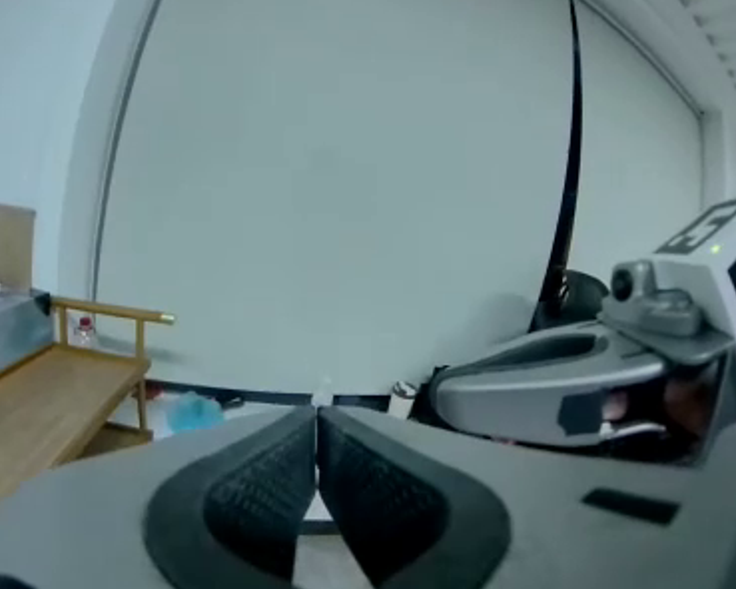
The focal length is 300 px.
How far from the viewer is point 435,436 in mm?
85

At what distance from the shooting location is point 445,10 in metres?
0.875

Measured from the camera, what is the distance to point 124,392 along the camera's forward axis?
20.02 inches

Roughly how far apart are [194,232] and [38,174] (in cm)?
48.4

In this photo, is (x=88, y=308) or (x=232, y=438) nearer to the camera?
(x=232, y=438)

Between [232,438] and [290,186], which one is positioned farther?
[290,186]

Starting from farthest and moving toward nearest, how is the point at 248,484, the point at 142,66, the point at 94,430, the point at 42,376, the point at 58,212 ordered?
1. the point at 142,66
2. the point at 58,212
3. the point at 42,376
4. the point at 94,430
5. the point at 248,484

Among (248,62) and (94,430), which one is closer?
(94,430)

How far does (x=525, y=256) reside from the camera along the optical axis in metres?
1.245

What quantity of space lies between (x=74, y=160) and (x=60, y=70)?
272mm

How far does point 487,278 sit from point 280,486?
122.7 centimetres

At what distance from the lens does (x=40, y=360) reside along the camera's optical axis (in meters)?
0.466

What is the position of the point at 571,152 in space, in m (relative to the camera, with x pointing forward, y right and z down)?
(1.221, 0.980, -0.621)

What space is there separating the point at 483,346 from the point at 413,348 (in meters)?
0.342

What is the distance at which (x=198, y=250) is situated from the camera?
804 mm

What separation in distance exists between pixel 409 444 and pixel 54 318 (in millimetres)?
949

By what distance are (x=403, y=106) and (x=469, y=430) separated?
1.049 m

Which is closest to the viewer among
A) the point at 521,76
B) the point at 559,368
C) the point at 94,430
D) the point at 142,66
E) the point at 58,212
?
the point at 559,368

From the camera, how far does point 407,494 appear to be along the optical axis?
68 mm

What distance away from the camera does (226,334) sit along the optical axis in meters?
0.894

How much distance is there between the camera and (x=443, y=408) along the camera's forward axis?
0.143m

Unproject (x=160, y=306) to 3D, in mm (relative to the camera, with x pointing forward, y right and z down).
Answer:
(800, -641, 54)

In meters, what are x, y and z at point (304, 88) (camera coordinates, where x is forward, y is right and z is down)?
(0.794, -0.181, -0.647)
